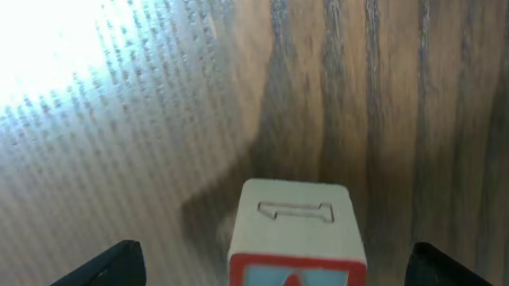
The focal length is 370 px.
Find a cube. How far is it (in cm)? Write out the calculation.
Position in the image: (297, 260)
Edges: (229, 256), (364, 256)
Span in pixels = 364 - 229 = 135 px
True span ≈ 2.9 cm
Distance = focal length × true span / span in pixels = 370 × 2.9 / 135 = 7.9 cm
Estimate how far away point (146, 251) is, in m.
0.12
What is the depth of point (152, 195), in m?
0.11
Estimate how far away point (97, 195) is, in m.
0.11
